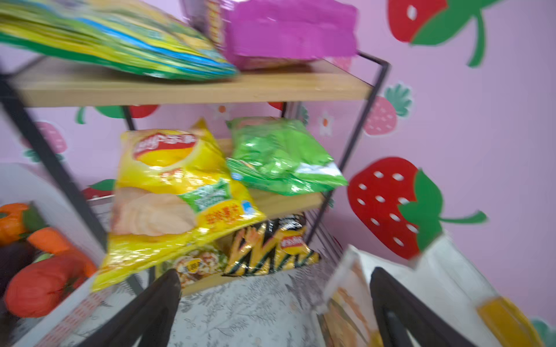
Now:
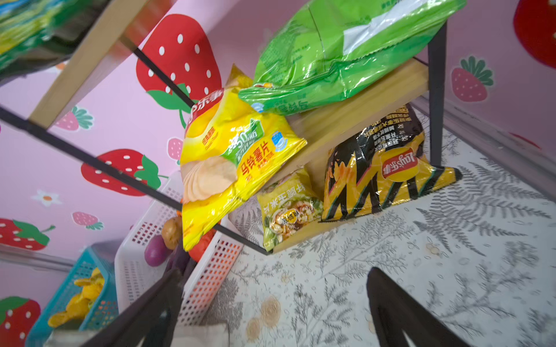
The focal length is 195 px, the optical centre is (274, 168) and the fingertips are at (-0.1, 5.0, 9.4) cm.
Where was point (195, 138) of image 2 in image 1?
[152, 167]
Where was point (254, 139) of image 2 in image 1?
[222, 196]
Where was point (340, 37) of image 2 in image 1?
[298, 164]
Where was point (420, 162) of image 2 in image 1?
[304, 245]
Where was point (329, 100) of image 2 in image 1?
[279, 192]
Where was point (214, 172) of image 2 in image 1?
[170, 211]
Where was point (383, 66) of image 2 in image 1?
[310, 189]
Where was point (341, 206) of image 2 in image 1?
[245, 264]
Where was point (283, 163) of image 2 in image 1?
[243, 226]
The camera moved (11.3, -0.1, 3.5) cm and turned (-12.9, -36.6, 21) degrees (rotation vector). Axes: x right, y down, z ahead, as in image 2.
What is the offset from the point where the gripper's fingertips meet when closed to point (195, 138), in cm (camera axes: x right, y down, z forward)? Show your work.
Match in image 1: (152, 167)
Lens distortion: small
Without the rotation = (152, 167) rotated by (12.9, 36.6, -21) degrees = (286, 142)
Disparity in x = 286 - 195 = 91 px
Pixels from centre = 286 - 274 = 12 px
Depth = (focal length * move right - pixels from centre * move ahead) / disparity = (195 * 11.3 - 12 * 3.5) / 91 = (2203.5 - 42) / 91 = 2161.5 / 91 = 23.8 cm
Right of the camera ≈ -9.5 cm
Down from the camera ≈ -3.4 cm
From the fingertips = (right, down, depth) - fingertips = (-9.5, -3.4, 23.8) - (-0.1, 5.0, 9.4) = (-9.4, -8.4, 14.4) cm
Would the fingertips close on that exact spot? no
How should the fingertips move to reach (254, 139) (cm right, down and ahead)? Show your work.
Match in image 1: (222, 196)
Lens distortion: small
Without the rotation = (222, 196) rotated by (12.9, 36.6, -21) degrees = (355, 145)
Disparity in x = 355 - 254 = 101 px
Pixels from centre = 355 - 274 = 81 px
Depth = (focal length * move right - pixels from centre * move ahead) / disparity = (195 * 11.3 - 81 * 3.5) / 101 = (2203.5 - 283.5) / 101 = 1920 / 101 = 19.0 cm
Right of the camera = (x - centre x) * depth / focal length = (254 - 274) * 19.0 / 195 = -1.9 cm
Down from the camera = (y - centre y) * depth / focal length = (139 - 168) * 19.0 / 195 = -2.8 cm
From the fingertips = (right, down, depth) - fingertips = (-1.9, -2.8, 19.0) - (-0.1, 5.0, 9.4) = (-1.8, -7.8, 9.6) cm
Would the fingertips close on that exact spot? no
